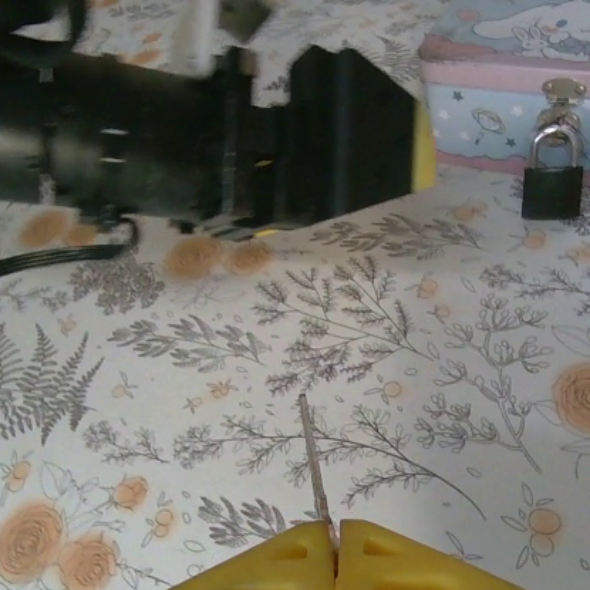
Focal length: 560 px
Q1. depth of the padlock at (552, 192)
(Unit: cm) Answer in JSON.
A1. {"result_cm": 31.6}

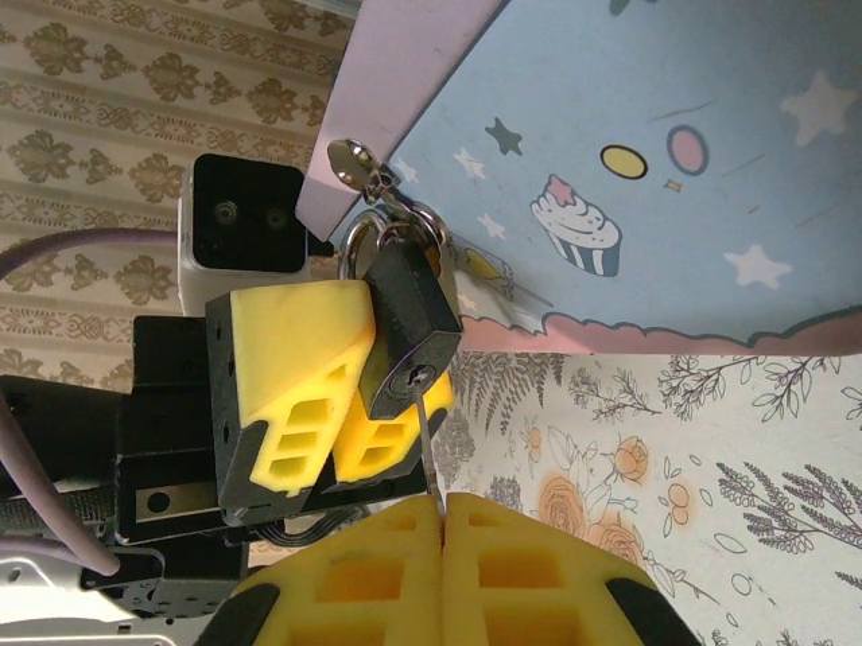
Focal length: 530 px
Q2. depth of the padlock at (420, 333)
(Unit: cm) Answer in JSON.
A2. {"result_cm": 10.4}

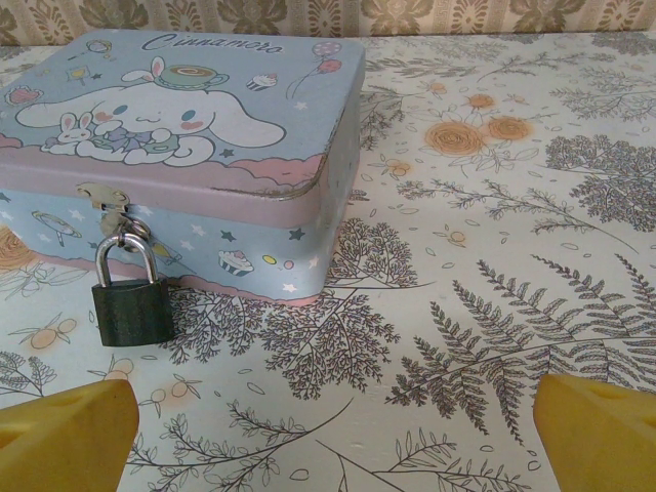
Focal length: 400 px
Q3. depth of the padlock at (133, 308)
(Unit: cm) Answer in JSON.
A3. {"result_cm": 17.6}

